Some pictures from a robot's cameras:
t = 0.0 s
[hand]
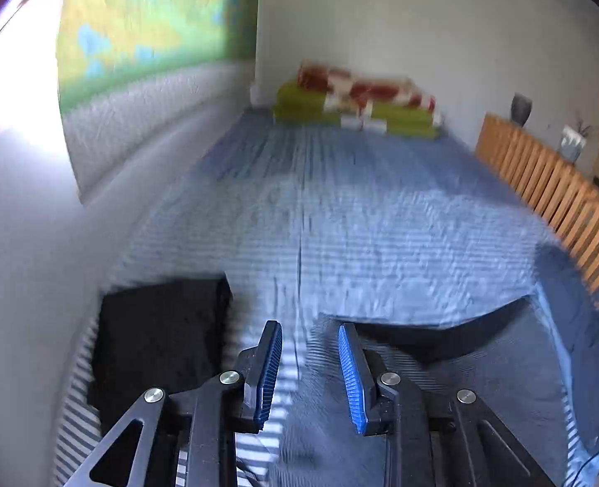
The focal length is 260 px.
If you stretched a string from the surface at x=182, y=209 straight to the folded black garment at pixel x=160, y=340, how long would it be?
approximately 40.4 cm
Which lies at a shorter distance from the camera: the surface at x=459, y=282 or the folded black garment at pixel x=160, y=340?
the folded black garment at pixel x=160, y=340
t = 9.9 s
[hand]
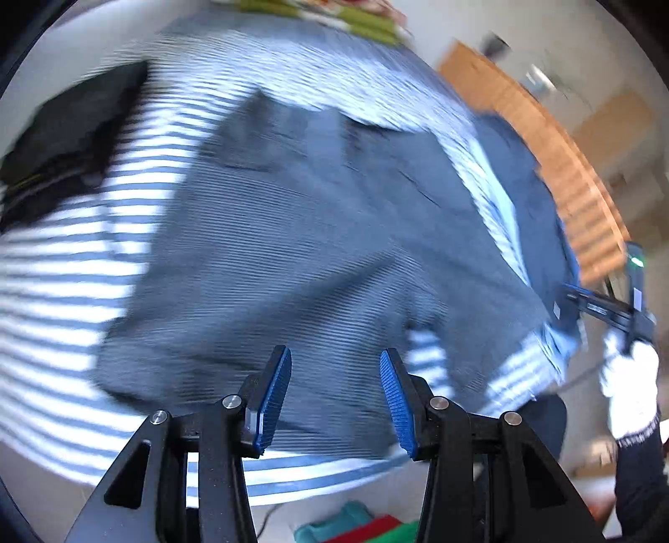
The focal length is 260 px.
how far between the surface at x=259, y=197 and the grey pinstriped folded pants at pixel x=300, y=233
approximately 5.8 cm
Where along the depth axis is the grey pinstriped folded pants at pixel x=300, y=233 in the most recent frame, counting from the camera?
approximately 23.6 cm
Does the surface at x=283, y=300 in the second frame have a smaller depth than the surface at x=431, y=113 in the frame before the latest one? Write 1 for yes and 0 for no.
1
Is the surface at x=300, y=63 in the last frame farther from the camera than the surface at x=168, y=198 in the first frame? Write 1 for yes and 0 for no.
0
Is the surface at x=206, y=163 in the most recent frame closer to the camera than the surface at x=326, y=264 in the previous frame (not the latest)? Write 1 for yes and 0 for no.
1
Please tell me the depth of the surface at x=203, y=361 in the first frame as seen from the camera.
approximately 28.8 cm
